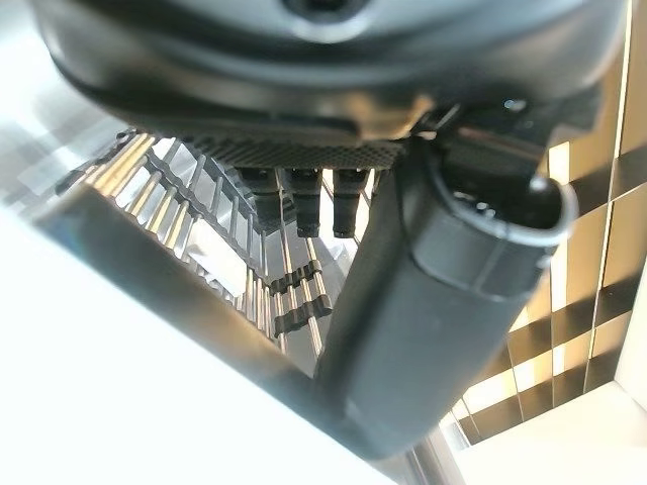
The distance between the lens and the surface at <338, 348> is 3.0 inches.
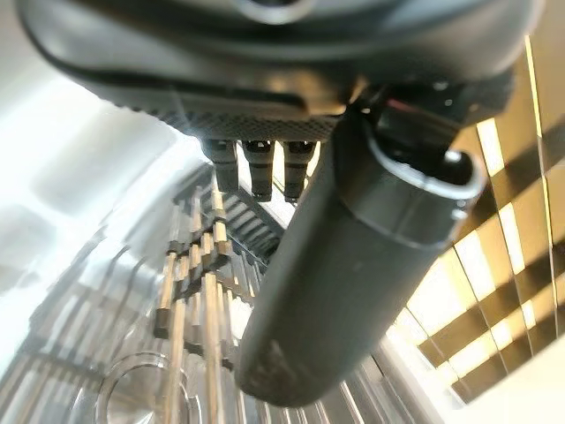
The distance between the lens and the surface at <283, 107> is 2.4 inches.
